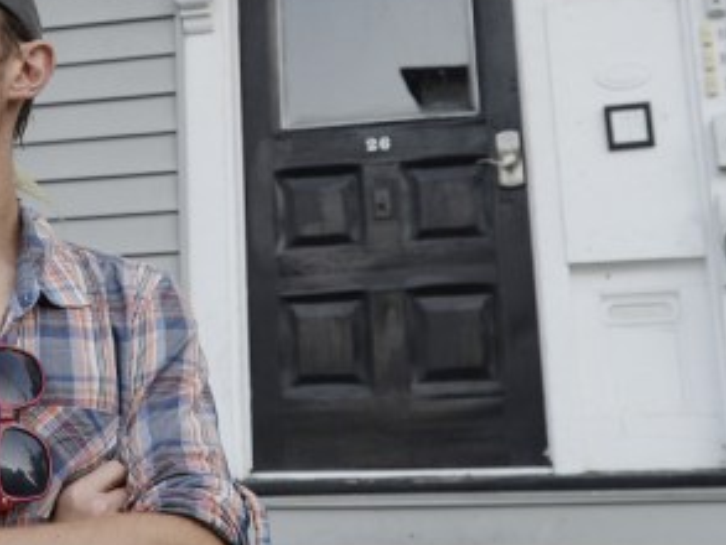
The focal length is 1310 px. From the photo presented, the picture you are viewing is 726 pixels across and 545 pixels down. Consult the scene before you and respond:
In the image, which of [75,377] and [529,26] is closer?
[75,377]

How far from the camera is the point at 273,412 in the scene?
3682 millimetres

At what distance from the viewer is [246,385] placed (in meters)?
3.68

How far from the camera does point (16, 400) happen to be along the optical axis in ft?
4.06

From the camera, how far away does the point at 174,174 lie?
3.73 m

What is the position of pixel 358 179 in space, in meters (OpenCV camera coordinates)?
(-0.02, -0.26, 3.74)

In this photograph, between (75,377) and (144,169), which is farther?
(144,169)

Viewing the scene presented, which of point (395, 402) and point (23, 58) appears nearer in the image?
point (23, 58)

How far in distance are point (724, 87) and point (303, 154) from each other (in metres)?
1.12

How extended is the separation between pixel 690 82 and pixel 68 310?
2.64m

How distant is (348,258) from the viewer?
3.71 meters

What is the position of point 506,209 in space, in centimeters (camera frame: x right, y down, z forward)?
(38, -18, 367)

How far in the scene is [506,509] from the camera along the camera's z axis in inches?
135

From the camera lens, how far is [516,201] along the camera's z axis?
12.1 feet

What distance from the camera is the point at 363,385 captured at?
3.67 meters

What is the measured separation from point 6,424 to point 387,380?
2484 mm

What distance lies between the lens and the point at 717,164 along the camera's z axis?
3.54 m

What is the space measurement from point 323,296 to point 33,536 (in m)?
2.55

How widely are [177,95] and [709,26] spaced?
145cm

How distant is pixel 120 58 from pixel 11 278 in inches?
100

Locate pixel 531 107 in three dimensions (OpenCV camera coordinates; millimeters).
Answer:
(456, -455, 3692)
